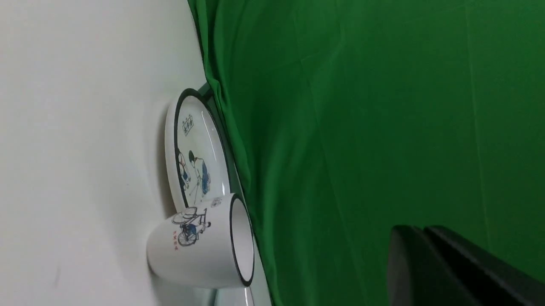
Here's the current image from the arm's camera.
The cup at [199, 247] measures 6.4 cm across.
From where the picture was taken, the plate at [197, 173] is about 48.3 cm away.
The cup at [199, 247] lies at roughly 28.4 cm from the camera.
